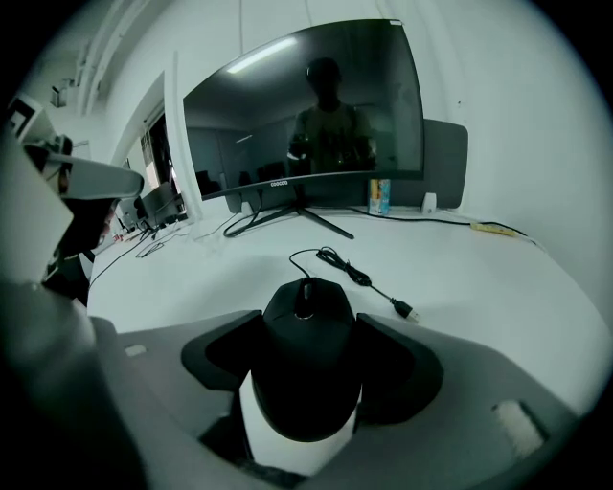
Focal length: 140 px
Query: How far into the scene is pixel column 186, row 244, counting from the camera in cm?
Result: 37.8 cm
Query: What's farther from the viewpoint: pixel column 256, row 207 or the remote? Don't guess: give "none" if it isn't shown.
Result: none
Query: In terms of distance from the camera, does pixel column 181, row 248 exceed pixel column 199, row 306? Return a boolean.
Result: True
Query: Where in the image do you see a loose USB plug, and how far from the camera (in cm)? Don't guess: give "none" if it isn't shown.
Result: column 407, row 311, 11.8 cm
